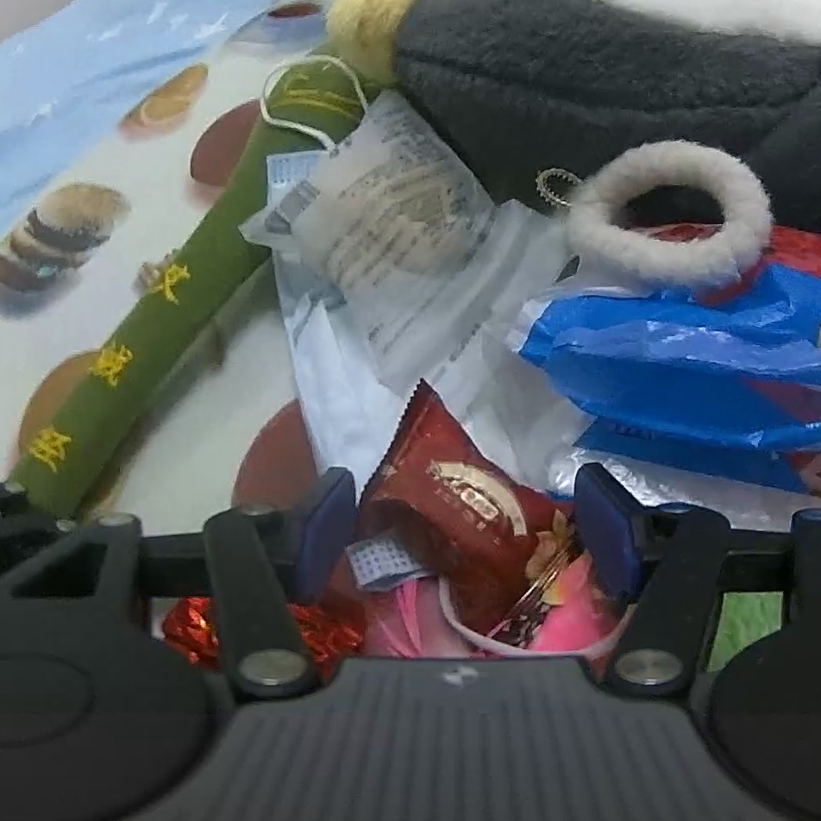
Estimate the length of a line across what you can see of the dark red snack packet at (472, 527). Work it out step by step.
True size ≈ 4.6 cm
Edges: (387, 454), (525, 572)
Size in pixels = sqrt((525 - 387)^2 + (572 - 454)^2) = 182 px
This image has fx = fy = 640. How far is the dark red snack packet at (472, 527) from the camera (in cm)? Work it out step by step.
Distance from the camera = focal length * true size / size in pixels = 640 * 4.6 / 182 = 16.2 cm
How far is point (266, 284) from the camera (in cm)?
26.1
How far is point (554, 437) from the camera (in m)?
0.183
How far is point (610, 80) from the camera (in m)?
0.188
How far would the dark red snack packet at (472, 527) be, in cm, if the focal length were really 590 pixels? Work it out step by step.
Distance from the camera = focal length * true size / size in pixels = 590 * 4.6 / 182 = 14.9 cm
